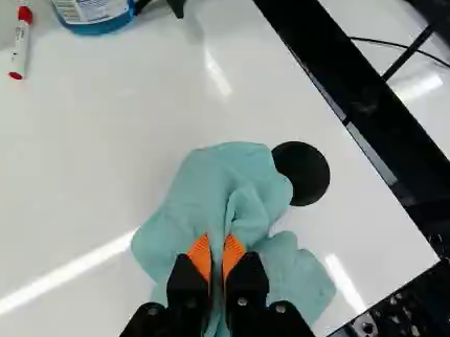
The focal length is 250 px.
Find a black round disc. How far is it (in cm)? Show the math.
Position in the image: (301, 173)
Opposite edges: (292, 141), (316, 201)
Size in pixels = √((316 − 292)² + (201 − 141)²) = 65 px
Physical size ≈ 8.8 cm
Depth = focal length × physical size / size in pixels = 250 × 8.8 / 65 = 33.8 cm
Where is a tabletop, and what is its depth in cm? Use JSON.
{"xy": [83, 194], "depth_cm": 32.5}
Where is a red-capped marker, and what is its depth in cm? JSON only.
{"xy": [22, 43], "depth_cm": 35.6}
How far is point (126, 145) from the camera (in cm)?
34.0
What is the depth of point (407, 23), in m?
0.38
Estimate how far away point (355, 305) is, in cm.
30.2
